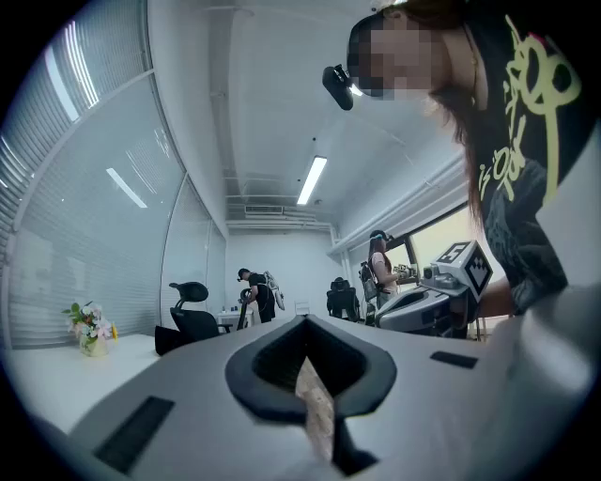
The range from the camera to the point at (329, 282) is 3691 mm.
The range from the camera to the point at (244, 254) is 3368 mm.
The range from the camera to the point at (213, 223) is 2345 mm.
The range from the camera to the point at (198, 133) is 1329 mm.
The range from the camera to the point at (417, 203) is 1997 mm.
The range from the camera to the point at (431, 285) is 165 mm.
